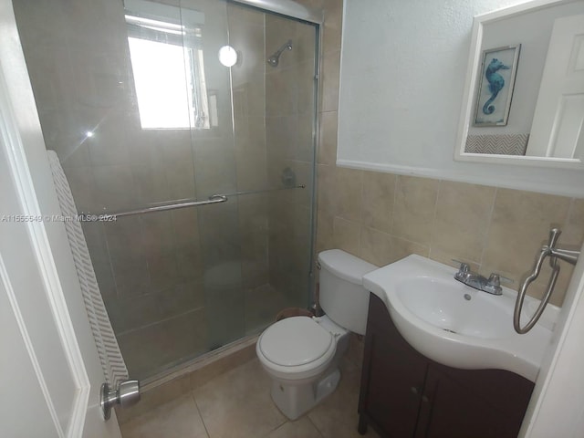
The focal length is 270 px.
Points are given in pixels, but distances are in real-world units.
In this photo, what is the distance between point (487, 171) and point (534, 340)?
58cm

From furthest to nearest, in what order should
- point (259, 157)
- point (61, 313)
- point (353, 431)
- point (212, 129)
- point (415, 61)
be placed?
1. point (259, 157)
2. point (212, 129)
3. point (353, 431)
4. point (415, 61)
5. point (61, 313)

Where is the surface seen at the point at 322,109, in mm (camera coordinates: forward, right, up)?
(1672, 186, 669)

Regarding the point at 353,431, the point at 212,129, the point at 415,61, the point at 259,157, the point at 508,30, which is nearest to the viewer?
the point at 508,30

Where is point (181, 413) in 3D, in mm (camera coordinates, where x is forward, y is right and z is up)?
(1481, -597, -1050)

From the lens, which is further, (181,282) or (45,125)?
(181,282)

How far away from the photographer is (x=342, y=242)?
1702 millimetres

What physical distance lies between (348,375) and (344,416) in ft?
0.87

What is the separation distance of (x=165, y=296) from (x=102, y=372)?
5.11 ft

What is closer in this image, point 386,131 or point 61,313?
point 61,313

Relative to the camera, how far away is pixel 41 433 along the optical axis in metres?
0.29

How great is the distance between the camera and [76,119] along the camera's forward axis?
1523 millimetres

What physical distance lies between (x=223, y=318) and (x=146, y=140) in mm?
1265

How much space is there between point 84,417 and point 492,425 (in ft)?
3.45

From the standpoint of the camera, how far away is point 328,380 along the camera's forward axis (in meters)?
1.62

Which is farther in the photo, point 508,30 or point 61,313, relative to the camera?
point 508,30

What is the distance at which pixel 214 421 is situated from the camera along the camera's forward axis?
1446mm

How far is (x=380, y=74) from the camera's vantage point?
4.30 ft

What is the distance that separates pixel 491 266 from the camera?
41.7 inches

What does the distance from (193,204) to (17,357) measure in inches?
53.2

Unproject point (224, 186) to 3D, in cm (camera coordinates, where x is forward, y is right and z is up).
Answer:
(172, -42, 20)

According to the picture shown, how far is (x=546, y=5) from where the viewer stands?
817mm

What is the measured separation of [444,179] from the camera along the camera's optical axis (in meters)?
1.15
